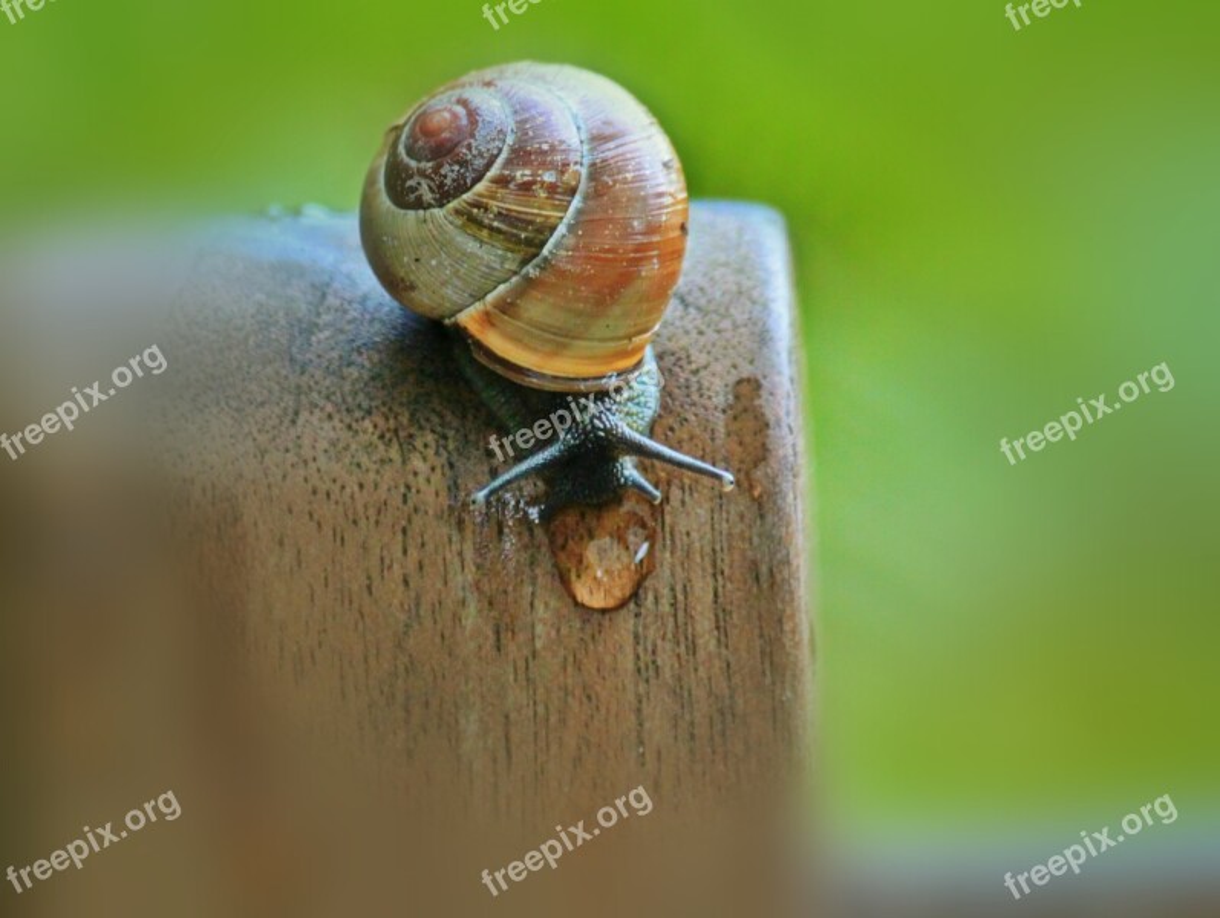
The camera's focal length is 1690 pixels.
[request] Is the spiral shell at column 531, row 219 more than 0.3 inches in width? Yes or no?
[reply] Yes.
